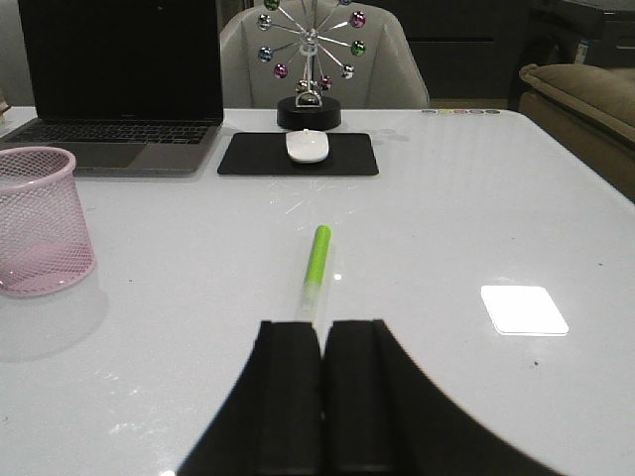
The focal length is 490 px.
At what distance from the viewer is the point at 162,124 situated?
0.760 m

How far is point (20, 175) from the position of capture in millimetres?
426

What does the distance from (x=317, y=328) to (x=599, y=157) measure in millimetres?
1087

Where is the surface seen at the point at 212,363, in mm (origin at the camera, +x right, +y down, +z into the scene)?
(-71, 95, 341)

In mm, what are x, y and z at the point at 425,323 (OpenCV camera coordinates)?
(85, 75, 378)

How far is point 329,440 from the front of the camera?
8.4 centimetres

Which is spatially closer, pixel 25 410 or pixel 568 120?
pixel 25 410

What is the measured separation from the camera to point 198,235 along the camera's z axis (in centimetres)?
49.2

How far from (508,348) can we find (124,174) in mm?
486

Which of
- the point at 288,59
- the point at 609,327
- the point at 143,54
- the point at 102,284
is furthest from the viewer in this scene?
the point at 288,59

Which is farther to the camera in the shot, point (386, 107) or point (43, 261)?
point (386, 107)

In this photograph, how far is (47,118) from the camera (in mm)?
784

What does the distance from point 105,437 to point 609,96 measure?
4.378ft

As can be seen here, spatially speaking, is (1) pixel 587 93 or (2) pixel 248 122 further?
(1) pixel 587 93

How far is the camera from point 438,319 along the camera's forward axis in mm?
381

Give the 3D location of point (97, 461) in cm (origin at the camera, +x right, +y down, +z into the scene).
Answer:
(-12.2, 13.2, 27.7)

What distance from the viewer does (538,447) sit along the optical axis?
0.936ft

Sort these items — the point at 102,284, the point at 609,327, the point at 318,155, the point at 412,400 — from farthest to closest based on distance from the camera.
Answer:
the point at 318,155, the point at 102,284, the point at 609,327, the point at 412,400

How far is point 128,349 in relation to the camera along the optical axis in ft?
1.158

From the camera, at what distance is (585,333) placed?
1.211 ft

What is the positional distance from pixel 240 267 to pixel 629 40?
5.458 ft

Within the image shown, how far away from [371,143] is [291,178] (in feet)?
0.564

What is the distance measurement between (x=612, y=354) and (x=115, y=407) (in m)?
0.340
